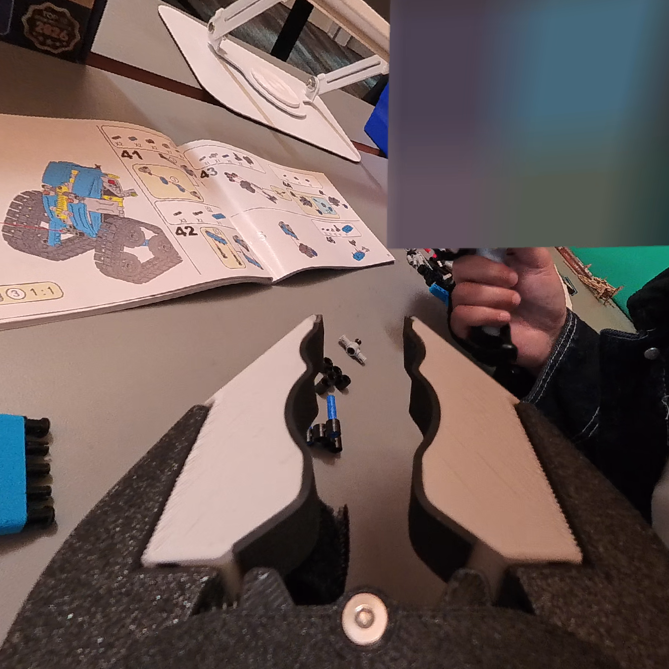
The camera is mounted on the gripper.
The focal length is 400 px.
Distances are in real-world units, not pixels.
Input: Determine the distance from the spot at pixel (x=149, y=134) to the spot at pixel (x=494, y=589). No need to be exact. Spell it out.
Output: Twelve inches
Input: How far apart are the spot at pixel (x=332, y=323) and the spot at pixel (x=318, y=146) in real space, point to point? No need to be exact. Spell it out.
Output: Eleven inches
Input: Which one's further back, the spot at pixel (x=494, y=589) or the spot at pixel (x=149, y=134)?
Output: The spot at pixel (x=149, y=134)
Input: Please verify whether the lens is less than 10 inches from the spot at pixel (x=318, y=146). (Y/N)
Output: N
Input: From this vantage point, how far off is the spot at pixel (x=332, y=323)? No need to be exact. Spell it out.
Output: Twelve inches
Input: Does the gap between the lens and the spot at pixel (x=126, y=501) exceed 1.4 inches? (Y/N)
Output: Y
